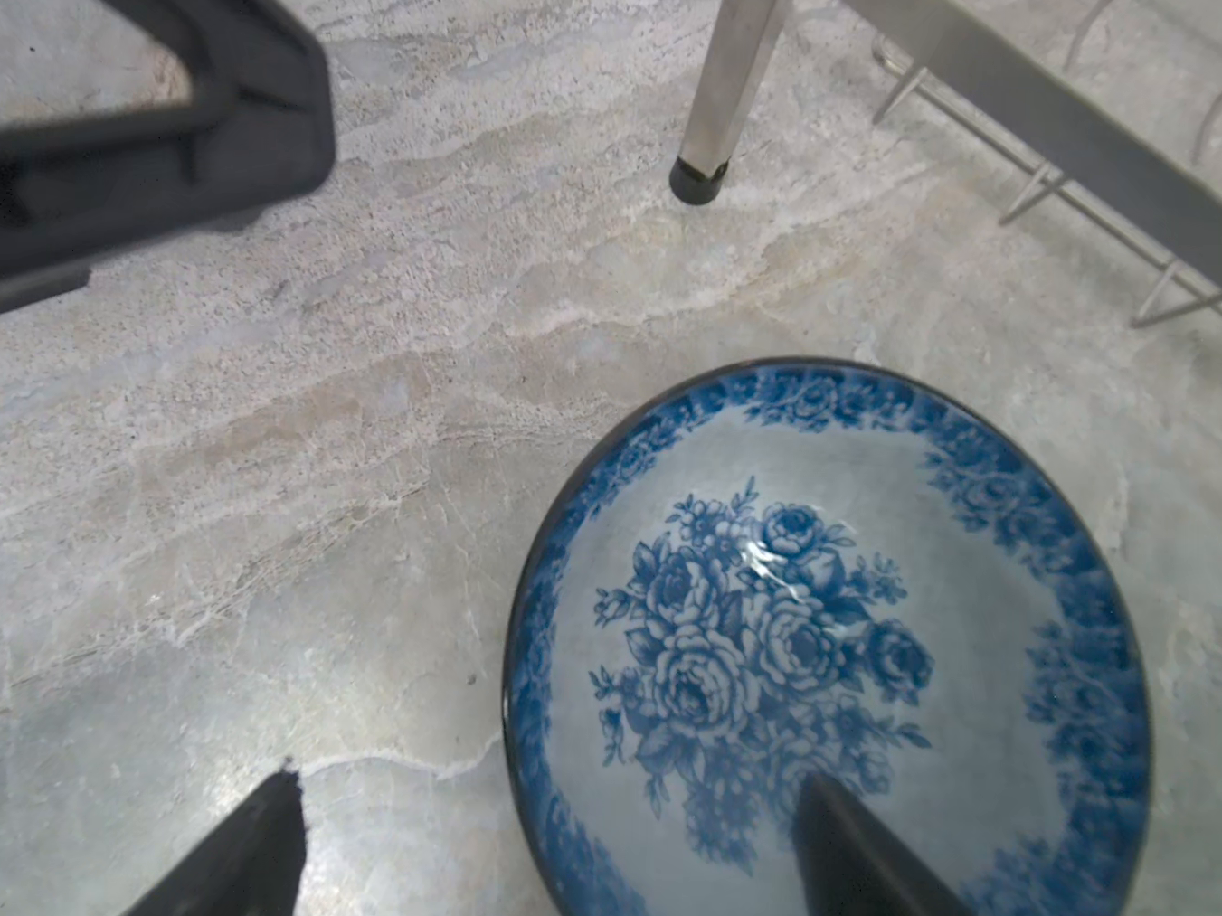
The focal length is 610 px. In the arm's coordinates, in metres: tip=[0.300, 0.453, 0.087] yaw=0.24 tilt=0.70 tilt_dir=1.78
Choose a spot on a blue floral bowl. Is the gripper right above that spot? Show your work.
Blue floral bowl: at (828, 668)
Spot straight below the gripper: (554, 732)
Error right in the picture ≈ 0.067 m
Error up in the picture ≈ 0.017 m
Picture right, in the arm's axes = (cos(yaw), sin(yaw)) = (cos(0.24), sin(0.24)) = (0.971, 0.238)
Picture up, in the arm's axes = (-sin(yaw), cos(yaw)) = (-0.238, 0.971)
Move = error right × picture right + error up × picture up = 0.067 × (0.971, 0.238) + 0.017 × (-0.238, 0.971) = (0.061, 0.032) m
New position = tip + move = (0.300, 0.453) + (0.061, 0.032) = (0.361, 0.485) m
Length of the move = √(0.061² + 0.032²) = 0.069 m
Lined up (within 0.02 m)? 0.069 ≥ 0.02, so no
